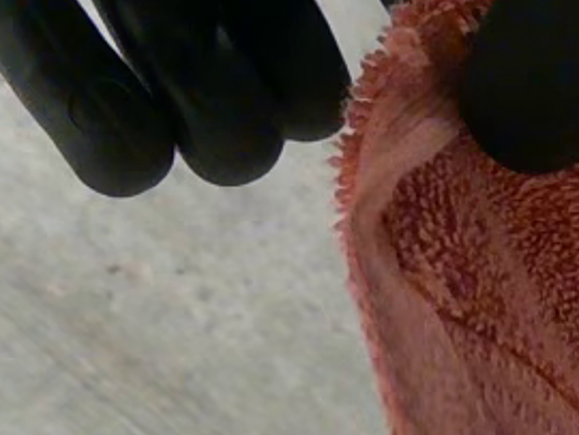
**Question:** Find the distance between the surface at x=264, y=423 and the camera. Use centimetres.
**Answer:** 71.5 cm.

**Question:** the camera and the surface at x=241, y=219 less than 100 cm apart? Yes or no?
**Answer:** Yes.

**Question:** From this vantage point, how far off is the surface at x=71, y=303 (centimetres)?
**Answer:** 70.4 cm.

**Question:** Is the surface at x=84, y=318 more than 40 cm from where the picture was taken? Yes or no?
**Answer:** Yes.

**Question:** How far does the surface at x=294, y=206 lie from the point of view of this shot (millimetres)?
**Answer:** 782 mm.

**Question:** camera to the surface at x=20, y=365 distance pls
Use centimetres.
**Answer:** 68.0 cm.

